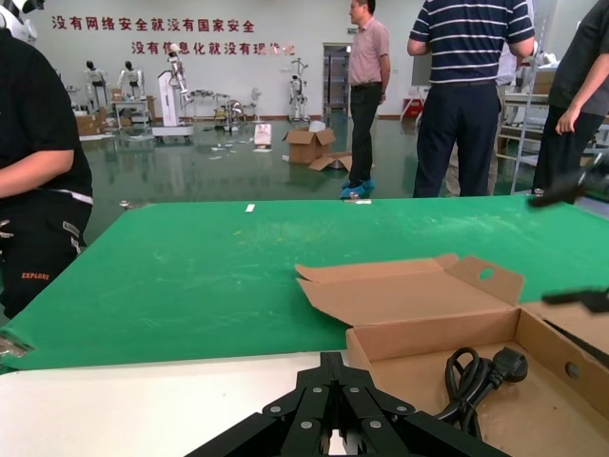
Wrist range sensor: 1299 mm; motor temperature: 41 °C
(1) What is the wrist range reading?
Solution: 1299 mm.
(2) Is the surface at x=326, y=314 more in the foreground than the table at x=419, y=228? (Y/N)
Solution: Y
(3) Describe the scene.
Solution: A black gripper reaches over a white and green work surface, where an open cardboard box holds a coiled black power cable. Several people stand or sit around the surface. Behind them is a large room with a shiny green floor, several robots, cardboard boxes and red Chinese characters on the wall.
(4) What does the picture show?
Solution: It shows a robot gripper in front of an open cardboard box with a black power cable, in a workshop with people and robots in the background.
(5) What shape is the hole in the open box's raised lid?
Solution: The hole is a rounded oval.
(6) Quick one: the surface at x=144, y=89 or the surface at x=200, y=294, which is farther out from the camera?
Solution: It would be the surface at x=144, y=89.
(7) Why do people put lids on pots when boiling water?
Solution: A lid traps heat, so the water boils sooner.
